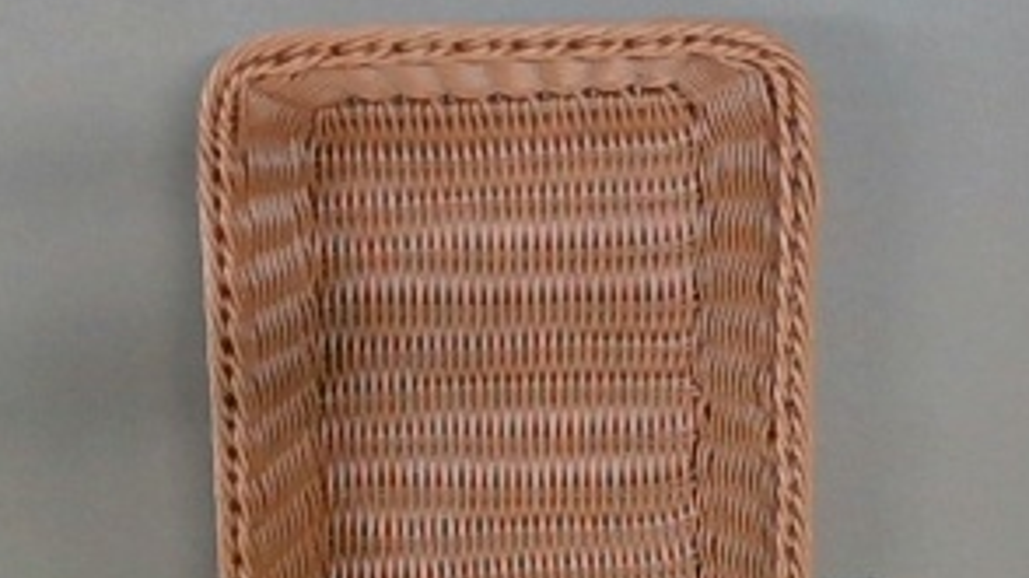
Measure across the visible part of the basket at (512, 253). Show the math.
Physical span: about 23.9 cm
Edge pixels: (215, 432), (807, 421)
Span in pixels = sqrt((807 - 215)^2 + (432 - 421)^2) = 592 px
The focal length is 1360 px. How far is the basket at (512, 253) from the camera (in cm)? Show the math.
Depth = focal length * physical span / span in pixels = 1360 * 23.9 / 592 = 54.9 cm
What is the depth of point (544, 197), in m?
0.594
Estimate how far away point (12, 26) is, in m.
0.589
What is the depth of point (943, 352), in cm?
60.6
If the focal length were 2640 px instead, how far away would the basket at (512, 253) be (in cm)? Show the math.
Depth = focal length * physical span / span in pixels = 2640 * 23.9 / 592 = 106.6 cm
